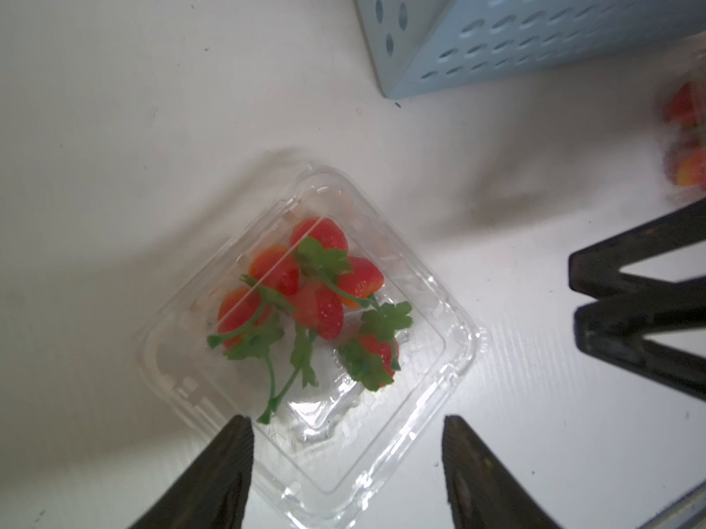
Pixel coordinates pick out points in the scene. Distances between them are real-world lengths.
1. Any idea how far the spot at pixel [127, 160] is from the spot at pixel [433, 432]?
around 19.6 cm
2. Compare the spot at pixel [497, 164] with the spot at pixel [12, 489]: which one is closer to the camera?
the spot at pixel [12, 489]
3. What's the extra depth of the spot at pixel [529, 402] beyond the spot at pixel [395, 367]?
around 4.2 cm
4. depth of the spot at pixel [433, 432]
around 16.5 cm
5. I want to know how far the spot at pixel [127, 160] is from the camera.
around 12.7 cm
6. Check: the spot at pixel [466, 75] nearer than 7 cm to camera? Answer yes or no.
no
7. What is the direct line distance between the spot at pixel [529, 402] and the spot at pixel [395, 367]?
around 10.2 cm
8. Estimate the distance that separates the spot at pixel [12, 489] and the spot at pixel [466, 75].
around 26.6 cm
